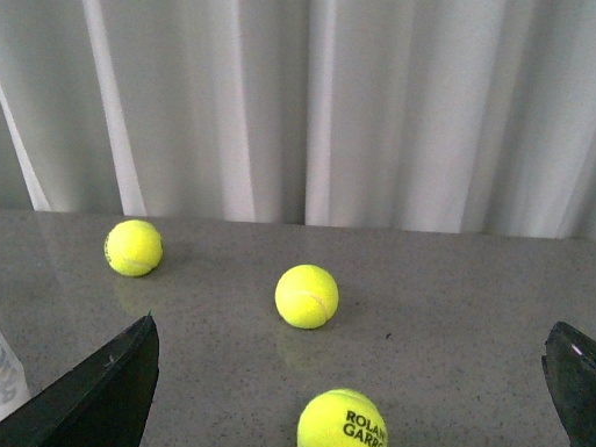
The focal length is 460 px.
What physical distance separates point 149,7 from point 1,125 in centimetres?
29.9

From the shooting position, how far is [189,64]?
0.615 metres

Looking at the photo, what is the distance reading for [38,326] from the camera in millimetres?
501

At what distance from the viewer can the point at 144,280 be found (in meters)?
0.577

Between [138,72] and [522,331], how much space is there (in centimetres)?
55.8

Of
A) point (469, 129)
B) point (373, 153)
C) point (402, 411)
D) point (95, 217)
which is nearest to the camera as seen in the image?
point (402, 411)

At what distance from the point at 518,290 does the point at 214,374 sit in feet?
1.246

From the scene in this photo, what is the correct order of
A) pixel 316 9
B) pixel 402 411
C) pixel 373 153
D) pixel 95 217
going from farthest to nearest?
pixel 95 217 → pixel 373 153 → pixel 316 9 → pixel 402 411

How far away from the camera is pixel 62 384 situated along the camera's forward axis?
0.076 m

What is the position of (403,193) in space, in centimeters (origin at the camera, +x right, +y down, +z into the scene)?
(15.8, -4.5, 68.9)

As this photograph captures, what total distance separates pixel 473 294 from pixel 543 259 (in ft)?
0.478

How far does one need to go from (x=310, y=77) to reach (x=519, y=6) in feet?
0.853

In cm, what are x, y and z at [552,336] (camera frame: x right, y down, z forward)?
(5.4, 2.4, 9.7)

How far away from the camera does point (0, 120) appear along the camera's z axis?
67.2cm

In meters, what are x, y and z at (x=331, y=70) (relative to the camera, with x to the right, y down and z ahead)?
(0.041, -0.188, 0.567)

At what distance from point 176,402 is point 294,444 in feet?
0.377

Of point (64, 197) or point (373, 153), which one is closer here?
point (373, 153)

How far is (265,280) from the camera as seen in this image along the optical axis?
0.578m

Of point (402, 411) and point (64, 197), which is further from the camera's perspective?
point (64, 197)

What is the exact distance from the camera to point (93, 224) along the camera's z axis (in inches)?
27.41

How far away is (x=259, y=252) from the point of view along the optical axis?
63.6 cm

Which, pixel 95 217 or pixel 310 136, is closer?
pixel 310 136

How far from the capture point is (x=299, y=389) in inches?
16.83
